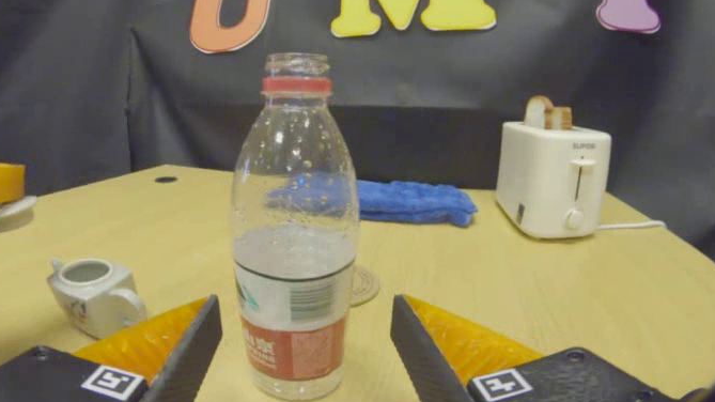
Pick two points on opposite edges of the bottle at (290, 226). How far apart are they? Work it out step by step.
Physical size ≈ 5.7 cm
Endpoints: (231, 226), (358, 226)
Size in pixels = 358 - 231 = 127 px
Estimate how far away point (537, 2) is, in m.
0.506
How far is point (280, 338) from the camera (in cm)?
14.3
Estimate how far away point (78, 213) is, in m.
0.544
